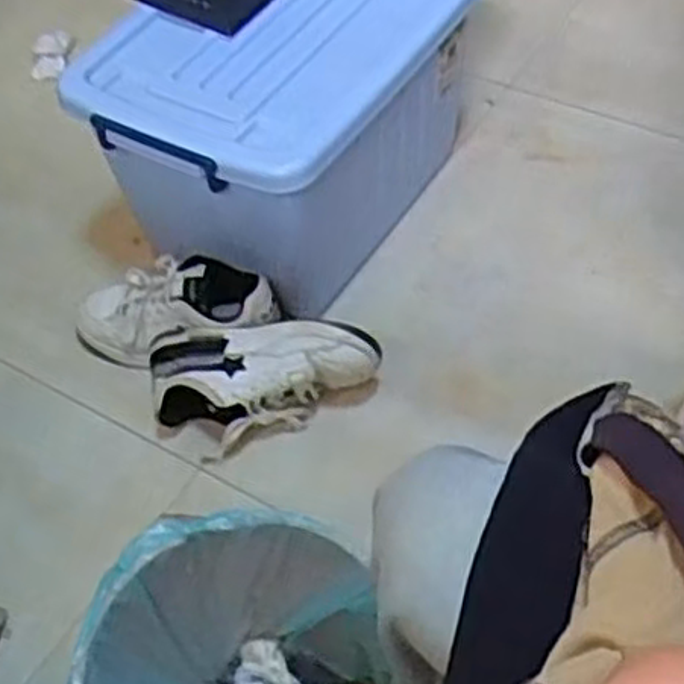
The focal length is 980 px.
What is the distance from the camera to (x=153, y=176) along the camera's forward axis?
1098mm

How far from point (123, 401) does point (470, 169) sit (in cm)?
59.3

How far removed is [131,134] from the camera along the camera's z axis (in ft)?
3.472

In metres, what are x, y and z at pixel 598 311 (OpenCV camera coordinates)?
(0.334, -0.039, 1.278)

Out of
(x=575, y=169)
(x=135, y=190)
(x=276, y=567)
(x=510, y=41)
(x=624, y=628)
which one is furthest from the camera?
(x=510, y=41)

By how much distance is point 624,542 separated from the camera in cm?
43.9

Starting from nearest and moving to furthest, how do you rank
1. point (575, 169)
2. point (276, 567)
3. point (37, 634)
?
point (276, 567) < point (37, 634) < point (575, 169)

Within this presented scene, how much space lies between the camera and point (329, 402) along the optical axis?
116.2 centimetres

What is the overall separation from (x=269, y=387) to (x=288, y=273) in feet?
0.540

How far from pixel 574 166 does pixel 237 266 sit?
0.543 m

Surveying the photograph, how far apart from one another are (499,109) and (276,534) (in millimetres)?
905

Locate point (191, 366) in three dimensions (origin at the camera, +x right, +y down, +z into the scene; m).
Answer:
(-0.172, 0.028, 1.119)

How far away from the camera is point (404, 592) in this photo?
480mm

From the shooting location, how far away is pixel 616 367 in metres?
1.217

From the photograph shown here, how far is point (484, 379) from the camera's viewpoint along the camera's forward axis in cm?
120.8

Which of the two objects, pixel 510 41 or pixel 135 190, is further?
pixel 510 41

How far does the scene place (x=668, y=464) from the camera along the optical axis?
1.492ft

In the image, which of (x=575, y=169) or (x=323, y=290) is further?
(x=575, y=169)

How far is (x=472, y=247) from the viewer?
4.318 ft

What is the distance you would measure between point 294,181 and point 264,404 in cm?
25.7

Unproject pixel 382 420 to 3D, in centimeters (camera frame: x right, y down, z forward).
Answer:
(4.9, 9.5, 116.8)

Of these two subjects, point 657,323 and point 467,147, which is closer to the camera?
point 657,323

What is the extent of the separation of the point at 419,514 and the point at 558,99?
45.57 inches
